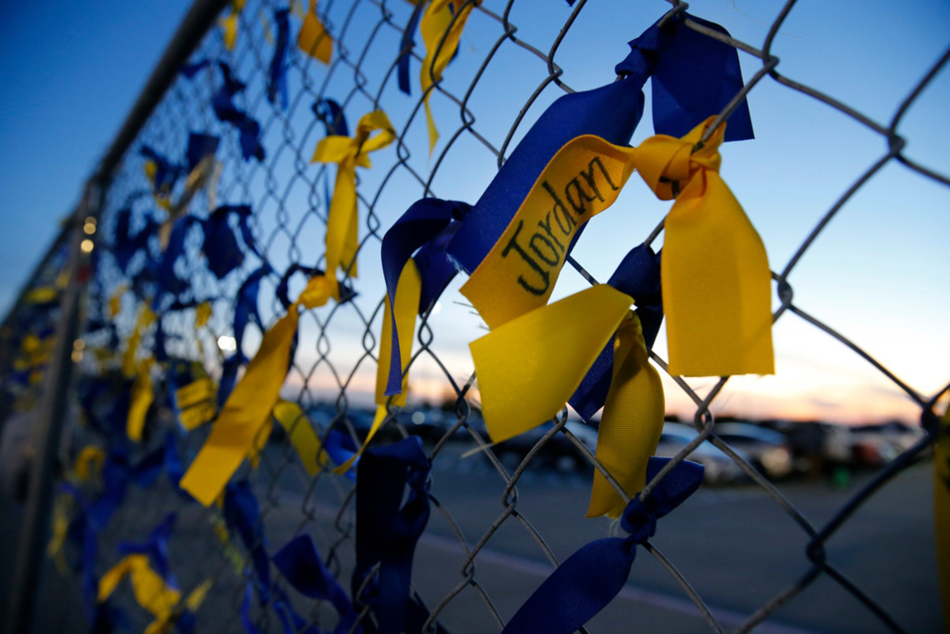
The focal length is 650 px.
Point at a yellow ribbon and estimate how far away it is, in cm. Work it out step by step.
Position in the image: (690, 249)
Edges: (522, 206), (766, 289)
Size in the image = √((766 − 522)² + (289 − 206)²) = 258 px
Actual size ≈ 8.3 cm
Depth = focal length × actual size ÷ size in the image = 650 × 8.3 ÷ 258 = 20.9 cm
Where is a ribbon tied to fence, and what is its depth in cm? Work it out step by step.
Position in the image: (347, 192)
Edges: (324, 300), (366, 114)
Size in the image = √((366 − 324)² + (300 − 114)²) = 191 px
Actual size ≈ 12.0 cm
Depth = focal length × actual size ÷ size in the image = 650 × 12.0 ÷ 191 = 40.8 cm
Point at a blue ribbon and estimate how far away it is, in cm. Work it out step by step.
Position in the image: (614, 120)
Edges: (448, 245), (728, 46)
Size in the image = √((728 − 448)² + (245 − 46)²) = 344 px
Actual size ≈ 12.8 cm
Depth = focal length × actual size ÷ size in the image = 650 × 12.8 ÷ 344 = 24.2 cm
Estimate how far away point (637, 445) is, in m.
0.234
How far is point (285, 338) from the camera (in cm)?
43.7
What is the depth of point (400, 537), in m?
0.334
